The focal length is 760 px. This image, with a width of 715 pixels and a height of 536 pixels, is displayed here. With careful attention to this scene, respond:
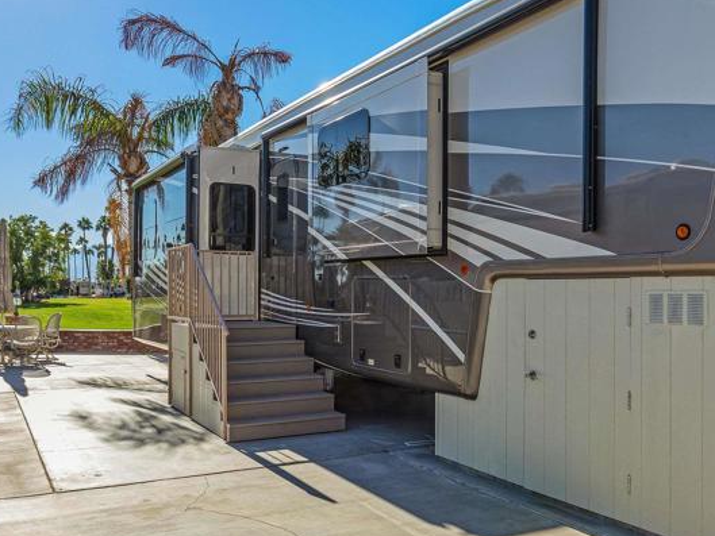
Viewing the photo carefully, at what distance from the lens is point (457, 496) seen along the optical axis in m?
5.27

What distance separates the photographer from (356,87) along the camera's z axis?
699 cm

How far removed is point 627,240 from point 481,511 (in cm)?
198

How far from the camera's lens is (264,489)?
5.48 m

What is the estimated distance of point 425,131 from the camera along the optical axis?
5946mm

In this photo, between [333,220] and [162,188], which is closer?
[333,220]

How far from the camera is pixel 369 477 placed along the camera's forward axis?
5792 mm

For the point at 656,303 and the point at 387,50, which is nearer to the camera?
the point at 656,303

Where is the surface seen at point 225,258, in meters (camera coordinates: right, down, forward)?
(-1.62, -0.12, 9.39)

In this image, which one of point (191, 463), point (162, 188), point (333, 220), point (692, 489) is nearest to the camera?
point (692, 489)

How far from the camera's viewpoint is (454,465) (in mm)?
6019

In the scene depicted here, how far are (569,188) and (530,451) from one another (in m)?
1.84

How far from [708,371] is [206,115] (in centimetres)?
1289

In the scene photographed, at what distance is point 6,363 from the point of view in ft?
43.7

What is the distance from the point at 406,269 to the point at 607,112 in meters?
2.42

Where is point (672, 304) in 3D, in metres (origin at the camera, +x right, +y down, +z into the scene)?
(1.76, 0.20, 4.25)

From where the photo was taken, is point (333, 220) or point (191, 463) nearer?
point (191, 463)

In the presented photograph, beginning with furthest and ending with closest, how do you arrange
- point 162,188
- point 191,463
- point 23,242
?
point 23,242, point 162,188, point 191,463

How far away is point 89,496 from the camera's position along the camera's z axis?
5294 mm

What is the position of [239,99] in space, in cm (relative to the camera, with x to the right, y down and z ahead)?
(-226, -327, 1475)

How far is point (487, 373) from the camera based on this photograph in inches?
221

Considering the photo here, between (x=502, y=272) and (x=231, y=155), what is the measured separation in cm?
495

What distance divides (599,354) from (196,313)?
468 centimetres
